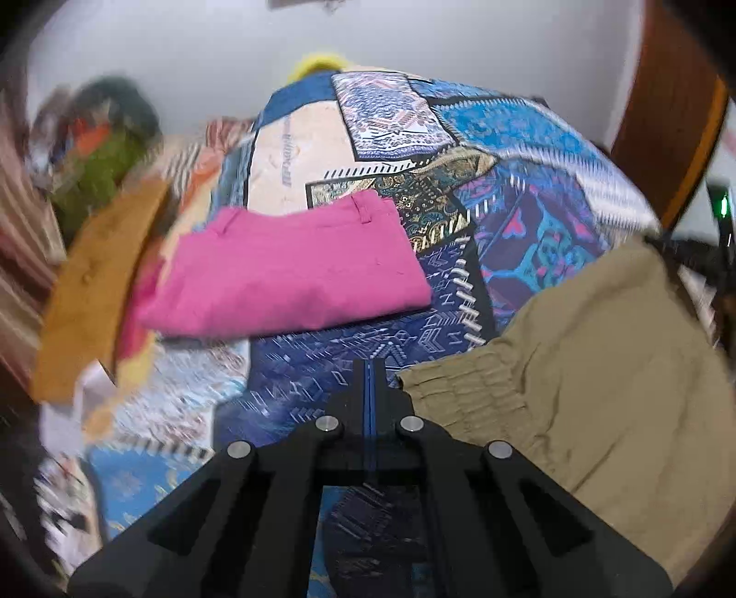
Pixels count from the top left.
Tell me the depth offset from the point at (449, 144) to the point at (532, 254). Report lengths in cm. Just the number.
-18.0
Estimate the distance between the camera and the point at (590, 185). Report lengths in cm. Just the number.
27.4
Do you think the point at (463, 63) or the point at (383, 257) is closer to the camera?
point at (383, 257)
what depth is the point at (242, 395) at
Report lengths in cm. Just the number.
15.7
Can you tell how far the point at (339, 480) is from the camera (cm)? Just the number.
6.6
